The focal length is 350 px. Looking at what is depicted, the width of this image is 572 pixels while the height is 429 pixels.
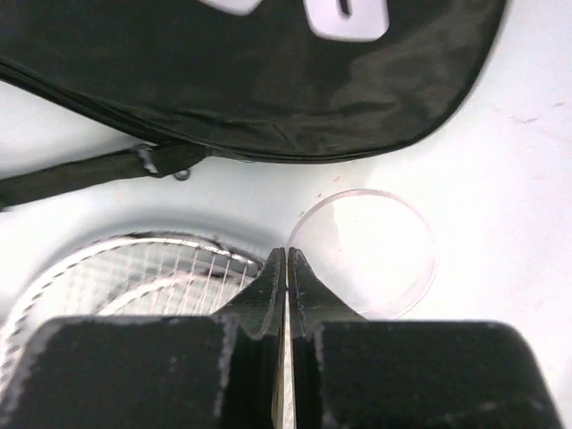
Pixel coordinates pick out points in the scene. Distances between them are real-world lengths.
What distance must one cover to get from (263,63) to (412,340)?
19.3 cm

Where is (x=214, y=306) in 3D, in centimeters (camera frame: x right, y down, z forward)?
(-5.0, 5.9, 23.0)

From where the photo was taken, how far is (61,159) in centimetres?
21.0

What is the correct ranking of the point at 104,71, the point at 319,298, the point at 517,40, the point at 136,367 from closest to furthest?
the point at 136,367 → the point at 319,298 → the point at 104,71 → the point at 517,40

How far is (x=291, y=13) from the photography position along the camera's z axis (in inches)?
7.61

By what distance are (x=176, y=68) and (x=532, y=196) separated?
239mm

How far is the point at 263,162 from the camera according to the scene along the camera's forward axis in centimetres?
21.8

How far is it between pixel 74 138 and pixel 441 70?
0.722 feet

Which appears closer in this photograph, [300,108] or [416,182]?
[300,108]

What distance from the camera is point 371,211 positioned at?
225 millimetres

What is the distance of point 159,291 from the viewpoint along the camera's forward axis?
226mm

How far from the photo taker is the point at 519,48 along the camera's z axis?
0.700 ft

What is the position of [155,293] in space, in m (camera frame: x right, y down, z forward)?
(-0.087, 0.050, 0.226)

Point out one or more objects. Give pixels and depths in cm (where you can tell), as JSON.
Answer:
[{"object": "clear round lid", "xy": [375, 259]}, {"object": "bag", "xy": [268, 80], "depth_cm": 19.9}, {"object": "racket strings", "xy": [134, 277]}]

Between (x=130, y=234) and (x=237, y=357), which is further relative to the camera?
(x=130, y=234)

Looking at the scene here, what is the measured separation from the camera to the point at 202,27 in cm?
19.3

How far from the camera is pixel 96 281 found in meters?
0.22

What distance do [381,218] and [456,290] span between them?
0.08 m
